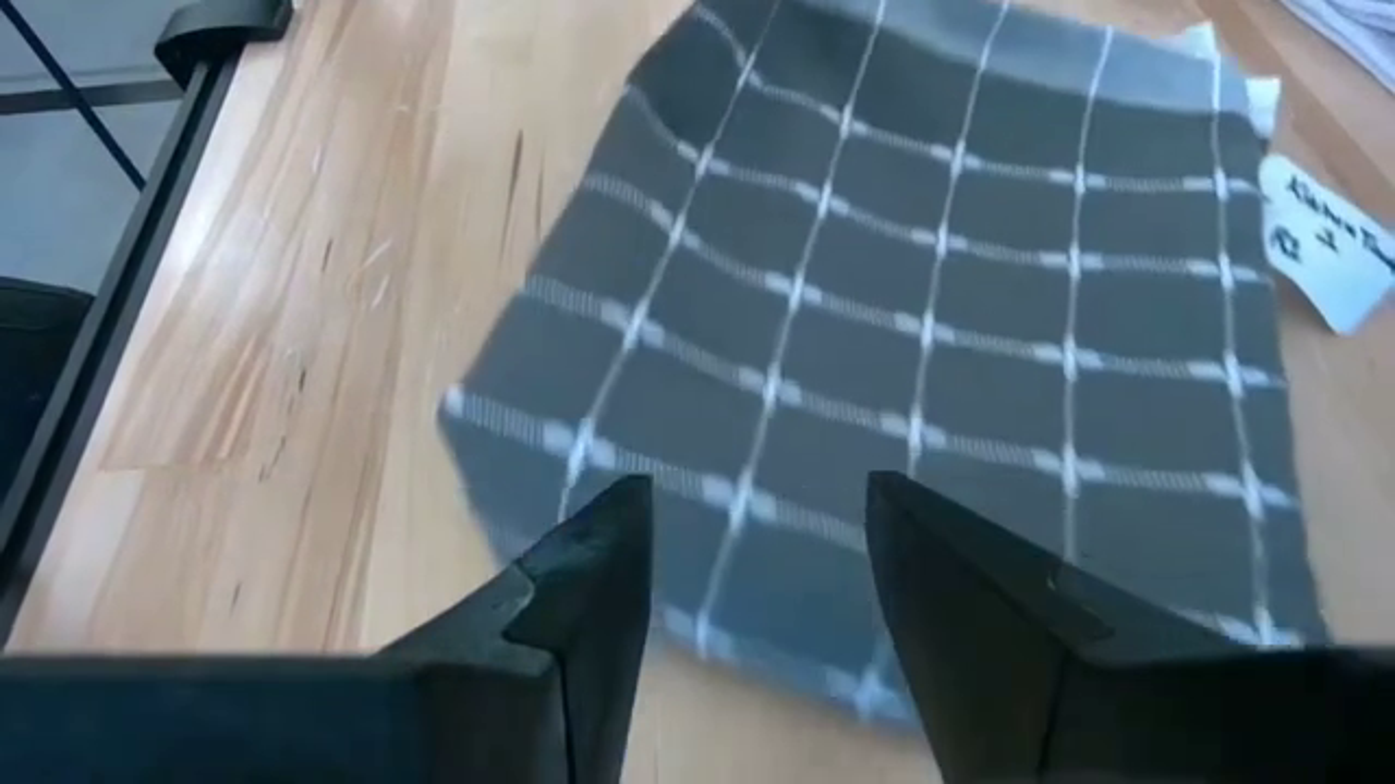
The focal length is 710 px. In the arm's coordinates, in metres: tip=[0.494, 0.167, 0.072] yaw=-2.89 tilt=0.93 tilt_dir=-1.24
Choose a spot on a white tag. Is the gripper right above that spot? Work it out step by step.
White tag: at (1330, 247)
Where the gripper would land: (771, 629)
Offset right in the image: about 0.178 m
Offset up in the image: about 0.111 m
Image right, in the arm's axes = (cos(yaw), sin(yaw)) = (cos(-2.89), sin(-2.89)) = (-0.969, -0.249)
Image up, in the arm's axes = (-sin(yaw), cos(yaw)) = (0.249, -0.969)
Move = offset right * image right + offset up * image up = 0.178 * (-0.969, -0.249) + 0.111 * (0.249, -0.969) = (-0.145, -0.152) m
Target = tip + move = (0.494, 0.167) + (-0.145, -0.152) = (0.349, 0.015) m
Distance to move = sqrt((-0.145)^2 + (-0.152)^2) = 0.210 m
Lined up (within 0.02 m)? 0.210 >= 0.02, so no
